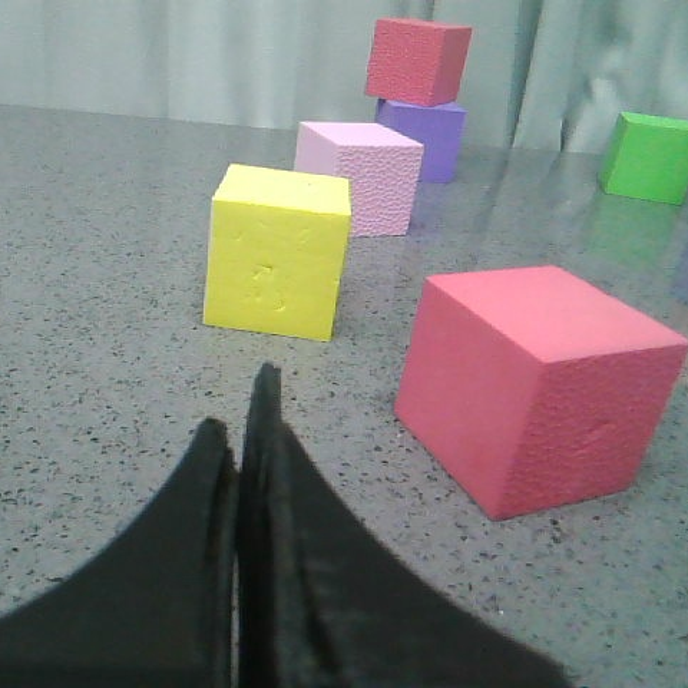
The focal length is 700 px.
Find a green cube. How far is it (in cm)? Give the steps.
Position in the image: (651, 156)
Edge pixels: (645, 200), (661, 117)
Size in pixels = sqrt((661 - 645)^2 + (200 - 117)^2) = 85 px
Real size: about 6.9 cm
Distance = focal length * real size / size in pixels = 700 * 6.9 / 85 = 56.8 cm
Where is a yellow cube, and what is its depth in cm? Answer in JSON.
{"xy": [275, 251], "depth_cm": 30.7}
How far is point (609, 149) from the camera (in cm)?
63.8
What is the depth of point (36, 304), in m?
0.33
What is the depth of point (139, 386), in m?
0.28
